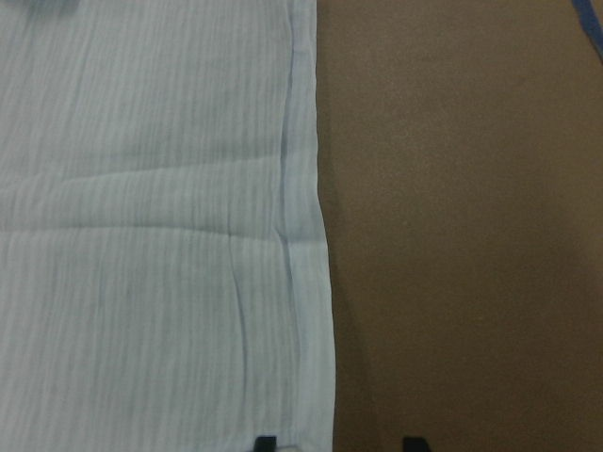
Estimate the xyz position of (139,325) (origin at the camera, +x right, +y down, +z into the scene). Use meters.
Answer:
(-0.069, 0.043, 0.185)

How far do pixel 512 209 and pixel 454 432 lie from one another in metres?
0.097

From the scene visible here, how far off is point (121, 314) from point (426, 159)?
15.5cm

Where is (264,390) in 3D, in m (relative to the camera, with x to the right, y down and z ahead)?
(-0.015, 0.065, 0.171)

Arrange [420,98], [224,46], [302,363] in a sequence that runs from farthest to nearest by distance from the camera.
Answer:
[224,46] > [420,98] > [302,363]

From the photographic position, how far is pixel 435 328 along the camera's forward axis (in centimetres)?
17.7

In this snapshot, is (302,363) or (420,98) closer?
(302,363)

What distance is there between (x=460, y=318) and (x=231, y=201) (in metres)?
0.113

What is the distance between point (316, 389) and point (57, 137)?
182mm

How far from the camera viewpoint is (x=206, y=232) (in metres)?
0.199

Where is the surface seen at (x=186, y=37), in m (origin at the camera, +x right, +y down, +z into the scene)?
(-0.066, -0.107, 0.248)

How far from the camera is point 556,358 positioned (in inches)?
6.66

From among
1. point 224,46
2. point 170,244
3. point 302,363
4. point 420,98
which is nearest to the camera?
point 302,363

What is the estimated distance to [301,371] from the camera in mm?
172

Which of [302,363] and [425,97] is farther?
[425,97]

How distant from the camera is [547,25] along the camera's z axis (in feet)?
0.769

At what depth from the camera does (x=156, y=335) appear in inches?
7.19

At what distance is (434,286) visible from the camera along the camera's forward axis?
0.183m

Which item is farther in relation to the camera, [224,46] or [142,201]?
[224,46]

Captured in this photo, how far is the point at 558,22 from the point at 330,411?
232 mm

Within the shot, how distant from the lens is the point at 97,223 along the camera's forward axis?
0.205m

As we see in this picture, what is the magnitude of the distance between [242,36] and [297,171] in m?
0.095

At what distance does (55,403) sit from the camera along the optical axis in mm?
175
